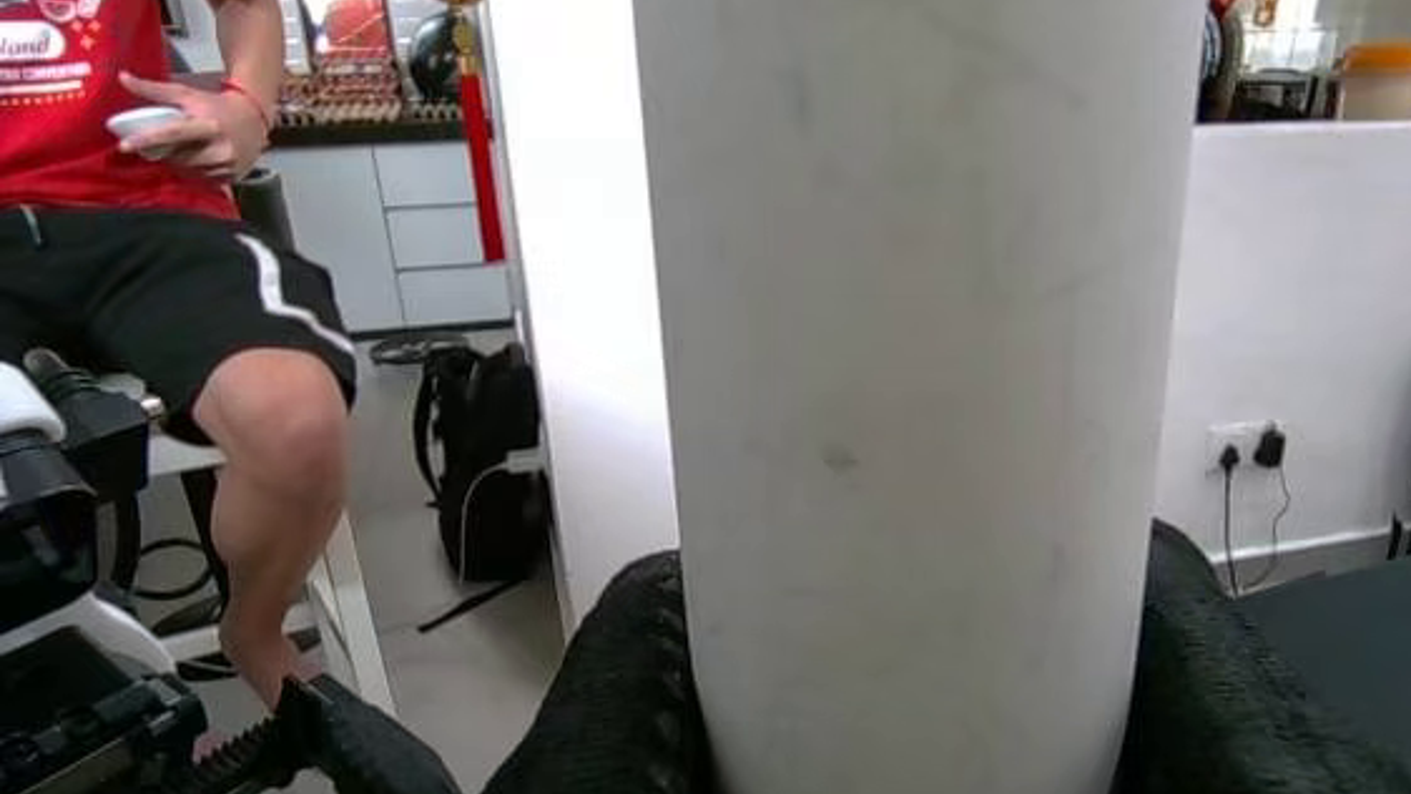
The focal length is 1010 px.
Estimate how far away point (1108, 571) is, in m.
0.063
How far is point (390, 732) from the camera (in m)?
0.259
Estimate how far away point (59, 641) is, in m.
0.221
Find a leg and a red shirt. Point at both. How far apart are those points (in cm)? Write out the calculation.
Leg: pixel (269, 408), depth ~ 92.2 cm
Red shirt: pixel (81, 18), depth ~ 93.9 cm
Difference in the image plane ~ 40.4 cm
Depth difference = 93.9 - 92.2 = 1.7 cm
Total distance = sqrt(difference in the image plane**2 + depth difference**2) = sqrt(40.4**2 + 1.7**2) = 40.4 cm
